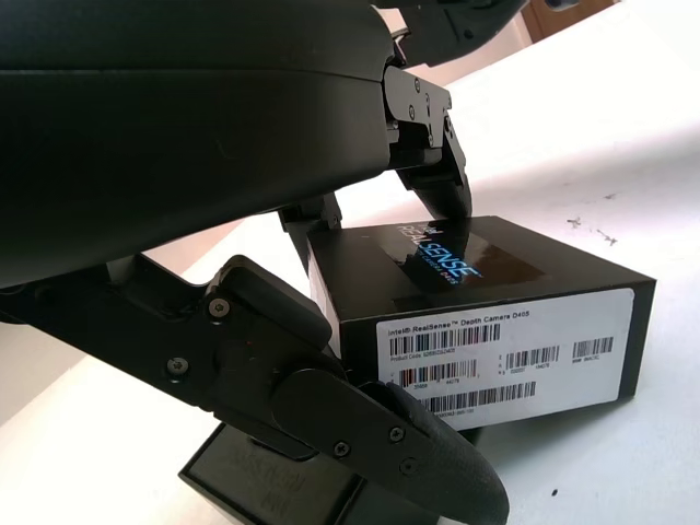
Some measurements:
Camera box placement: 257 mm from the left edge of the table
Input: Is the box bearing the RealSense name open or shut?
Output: The box is shut.
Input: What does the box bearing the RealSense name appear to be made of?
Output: It appears to be made of cardboard.
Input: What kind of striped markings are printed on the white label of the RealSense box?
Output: Black barcodes
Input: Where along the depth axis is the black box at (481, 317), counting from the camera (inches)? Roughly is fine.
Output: It's roughly 4 inches from the lens.
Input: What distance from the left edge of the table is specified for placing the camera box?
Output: 257 mm
